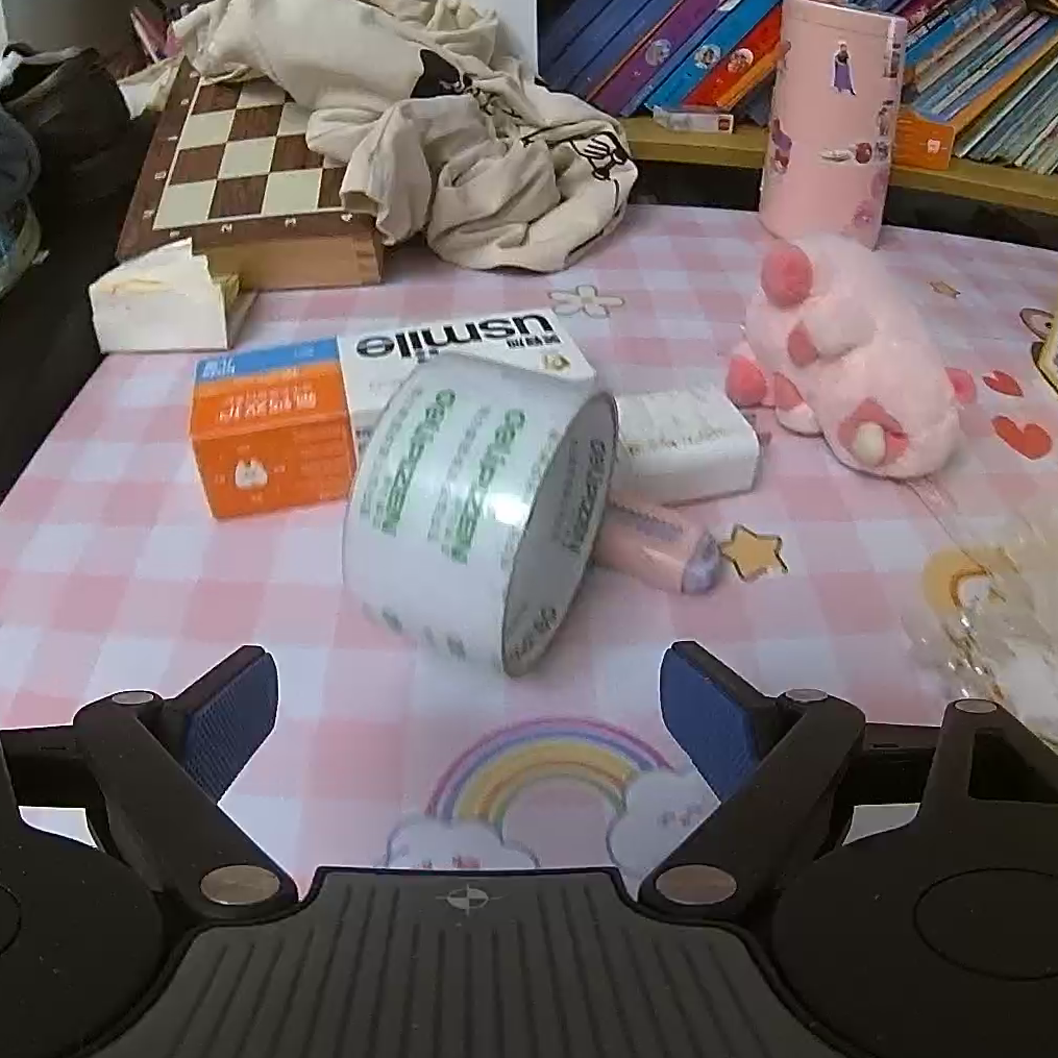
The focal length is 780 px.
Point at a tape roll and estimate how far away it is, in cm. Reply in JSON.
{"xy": [477, 499], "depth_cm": 17.7}
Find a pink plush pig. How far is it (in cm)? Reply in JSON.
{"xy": [836, 349], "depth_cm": 26.8}
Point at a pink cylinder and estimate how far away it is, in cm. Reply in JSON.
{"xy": [836, 95], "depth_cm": 39.1}
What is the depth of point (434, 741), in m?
0.207
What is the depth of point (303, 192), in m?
0.392
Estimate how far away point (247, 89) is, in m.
0.431
